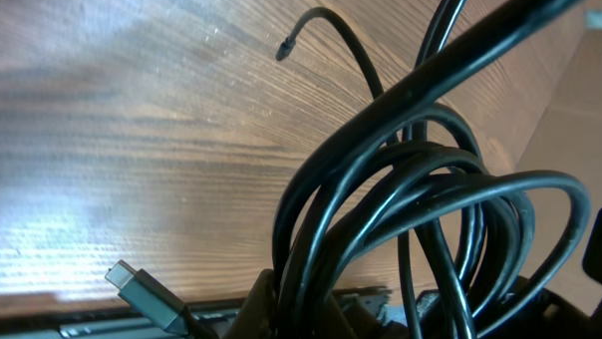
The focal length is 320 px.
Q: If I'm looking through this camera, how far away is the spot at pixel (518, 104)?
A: 73.8 centimetres.
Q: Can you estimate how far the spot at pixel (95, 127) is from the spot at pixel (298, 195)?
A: 24.3 centimetres.
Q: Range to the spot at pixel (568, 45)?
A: 80.0 centimetres.
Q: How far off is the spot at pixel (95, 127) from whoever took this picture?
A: 25.3 centimetres.
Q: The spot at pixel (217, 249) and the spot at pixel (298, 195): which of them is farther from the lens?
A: The spot at pixel (217, 249).
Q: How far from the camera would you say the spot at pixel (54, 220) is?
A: 25.7 centimetres.
